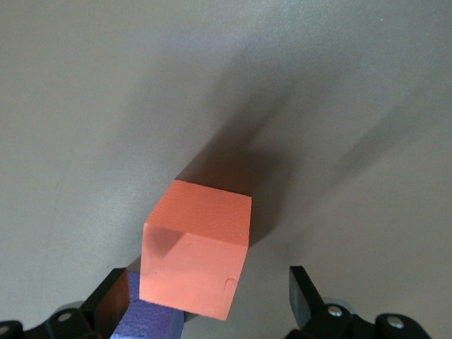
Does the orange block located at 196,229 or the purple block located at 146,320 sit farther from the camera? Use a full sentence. As for the orange block located at 196,229 and the purple block located at 146,320, the farther away is the purple block.
